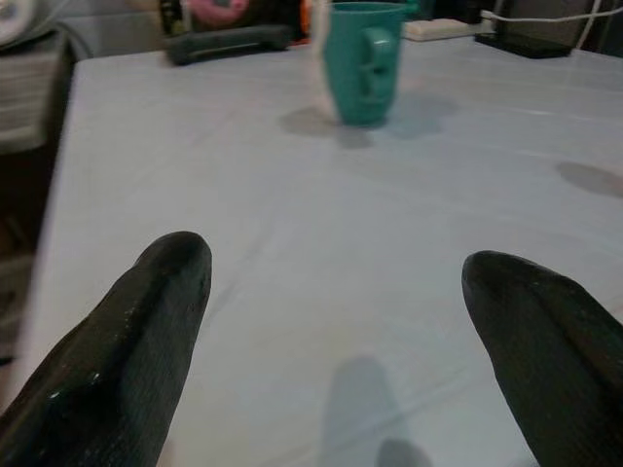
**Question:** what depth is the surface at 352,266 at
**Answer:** 20.2 centimeters

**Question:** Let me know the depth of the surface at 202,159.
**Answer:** 31.0 centimeters

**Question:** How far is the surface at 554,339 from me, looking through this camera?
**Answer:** 6.8 centimeters

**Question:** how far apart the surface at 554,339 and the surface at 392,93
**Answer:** 29.0 centimeters

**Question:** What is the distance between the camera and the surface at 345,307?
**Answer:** 17.9 centimeters

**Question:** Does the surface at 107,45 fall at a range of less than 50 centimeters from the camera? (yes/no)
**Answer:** no

